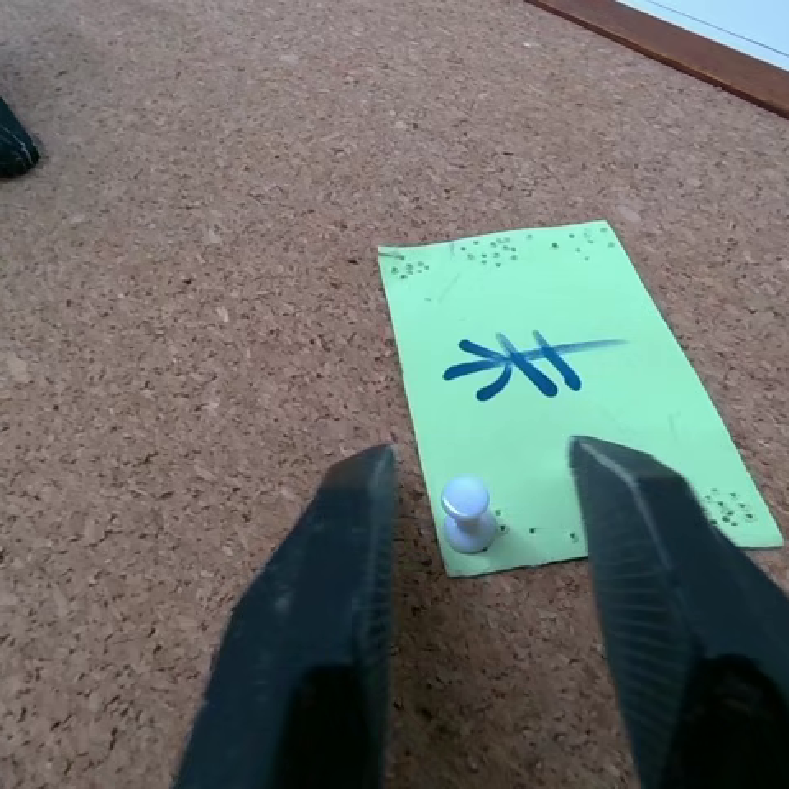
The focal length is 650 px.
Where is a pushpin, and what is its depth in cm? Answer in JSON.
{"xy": [466, 493], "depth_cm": 9.2}
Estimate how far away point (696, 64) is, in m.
0.184
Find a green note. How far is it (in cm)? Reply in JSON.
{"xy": [549, 336], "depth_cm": 12.6}
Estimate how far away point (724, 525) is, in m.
0.101
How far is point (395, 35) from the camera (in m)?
0.204
